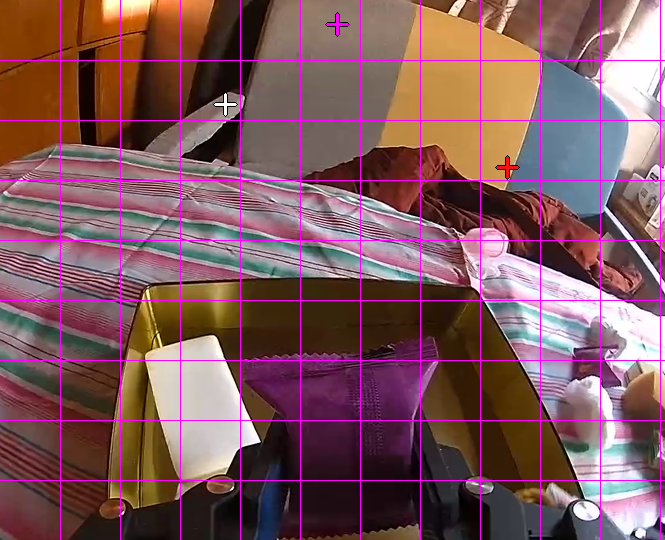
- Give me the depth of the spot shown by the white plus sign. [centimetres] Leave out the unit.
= 82.3
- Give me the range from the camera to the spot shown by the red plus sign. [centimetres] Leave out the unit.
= 91.9
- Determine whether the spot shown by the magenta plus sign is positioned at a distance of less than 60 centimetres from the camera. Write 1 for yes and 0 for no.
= 0
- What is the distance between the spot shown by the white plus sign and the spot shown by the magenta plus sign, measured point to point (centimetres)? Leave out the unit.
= 35.9
